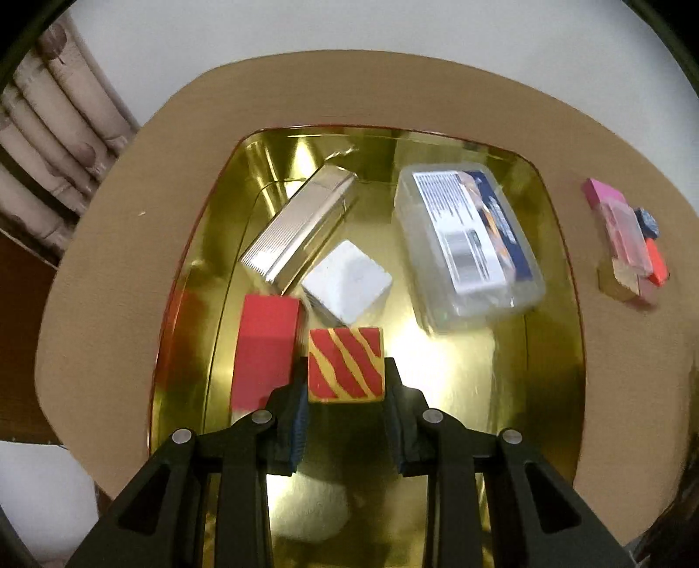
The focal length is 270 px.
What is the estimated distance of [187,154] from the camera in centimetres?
20.5

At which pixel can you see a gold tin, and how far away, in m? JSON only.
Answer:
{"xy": [564, 306], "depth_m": 0.107}

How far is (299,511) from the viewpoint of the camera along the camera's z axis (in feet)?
0.35

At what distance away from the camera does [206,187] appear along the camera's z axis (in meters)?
0.18

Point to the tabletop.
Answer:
(109, 280)

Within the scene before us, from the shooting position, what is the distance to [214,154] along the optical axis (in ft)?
0.65

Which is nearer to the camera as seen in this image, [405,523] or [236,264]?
[405,523]

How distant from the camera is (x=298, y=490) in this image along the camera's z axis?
0.11m

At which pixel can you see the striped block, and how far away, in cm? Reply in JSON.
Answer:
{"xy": [346, 365], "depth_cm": 9.9}

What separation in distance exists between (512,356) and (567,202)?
0.499ft

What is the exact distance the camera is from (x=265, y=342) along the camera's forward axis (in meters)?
0.12

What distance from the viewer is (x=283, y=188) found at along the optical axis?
0.555 ft

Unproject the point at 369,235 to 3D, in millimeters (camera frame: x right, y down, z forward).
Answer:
(13, -35, 157)

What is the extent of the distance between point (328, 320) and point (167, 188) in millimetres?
195

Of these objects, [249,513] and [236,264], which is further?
[236,264]

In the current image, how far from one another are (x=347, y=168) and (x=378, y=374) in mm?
128

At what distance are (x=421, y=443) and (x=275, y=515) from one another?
0.345ft

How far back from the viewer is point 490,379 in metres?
0.12

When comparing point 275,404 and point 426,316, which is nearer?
point 275,404

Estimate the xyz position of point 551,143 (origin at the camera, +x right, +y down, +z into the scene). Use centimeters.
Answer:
(21.5, -16.0, 19.1)
